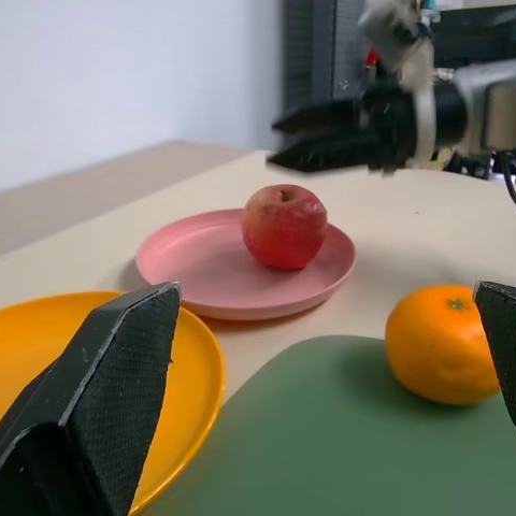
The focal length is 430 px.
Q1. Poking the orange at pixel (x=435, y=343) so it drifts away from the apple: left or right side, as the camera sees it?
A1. Left.

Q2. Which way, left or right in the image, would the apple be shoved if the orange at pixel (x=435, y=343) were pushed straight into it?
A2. Left.

